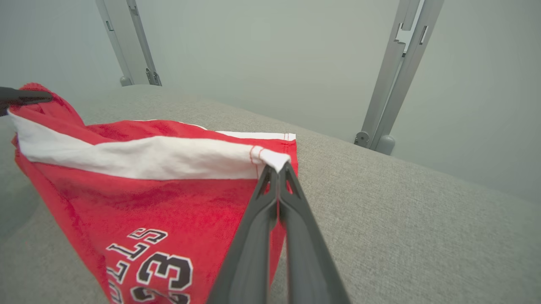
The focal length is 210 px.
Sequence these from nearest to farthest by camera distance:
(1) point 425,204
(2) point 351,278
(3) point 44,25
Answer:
(2) point 351,278, (1) point 425,204, (3) point 44,25

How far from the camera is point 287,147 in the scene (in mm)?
282

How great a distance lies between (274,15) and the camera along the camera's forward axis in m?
0.52

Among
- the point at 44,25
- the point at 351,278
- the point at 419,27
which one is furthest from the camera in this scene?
the point at 44,25

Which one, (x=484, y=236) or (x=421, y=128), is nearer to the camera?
(x=484, y=236)

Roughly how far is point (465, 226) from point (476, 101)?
337mm

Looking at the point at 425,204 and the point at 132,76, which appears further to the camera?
the point at 132,76

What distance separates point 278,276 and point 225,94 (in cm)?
69.3

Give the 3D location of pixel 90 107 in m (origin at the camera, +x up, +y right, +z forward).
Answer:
(0.089, -0.354, 0.401)

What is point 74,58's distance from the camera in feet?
2.06

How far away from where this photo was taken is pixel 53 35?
55.9cm

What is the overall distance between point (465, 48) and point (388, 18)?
5.83 inches

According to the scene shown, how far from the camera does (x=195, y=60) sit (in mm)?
737

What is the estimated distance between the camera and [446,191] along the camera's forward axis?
0.22 m

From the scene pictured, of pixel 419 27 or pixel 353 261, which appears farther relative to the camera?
pixel 419 27

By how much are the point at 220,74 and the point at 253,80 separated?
136mm

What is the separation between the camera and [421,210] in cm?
20.3

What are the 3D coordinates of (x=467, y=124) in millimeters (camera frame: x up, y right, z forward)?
(55, 411, 412)

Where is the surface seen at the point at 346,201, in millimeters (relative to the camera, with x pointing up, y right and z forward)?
(-51, 79, 210)

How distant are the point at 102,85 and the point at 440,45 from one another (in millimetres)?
989

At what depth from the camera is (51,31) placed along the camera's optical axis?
554 millimetres

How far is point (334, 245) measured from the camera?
175mm

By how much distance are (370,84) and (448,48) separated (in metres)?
0.15
